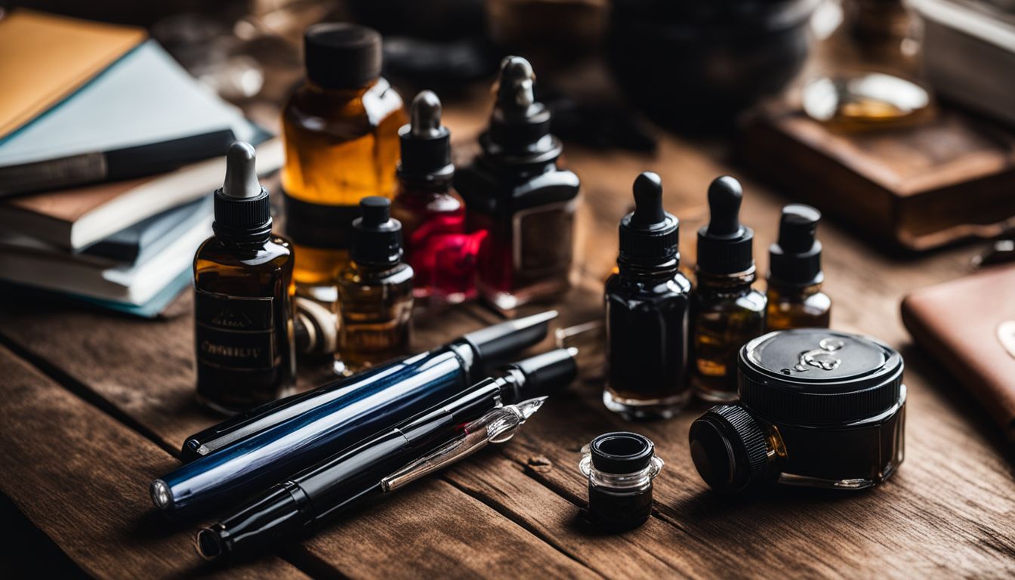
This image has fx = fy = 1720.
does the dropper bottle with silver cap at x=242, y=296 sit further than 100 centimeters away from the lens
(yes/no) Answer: No
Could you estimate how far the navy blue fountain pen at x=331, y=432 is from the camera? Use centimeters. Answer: Around 53.4 centimeters
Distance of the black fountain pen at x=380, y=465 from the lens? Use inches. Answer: Around 20.5 inches
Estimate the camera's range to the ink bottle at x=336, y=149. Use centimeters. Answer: Around 61.7 centimeters
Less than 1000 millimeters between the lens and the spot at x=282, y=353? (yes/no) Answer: Yes
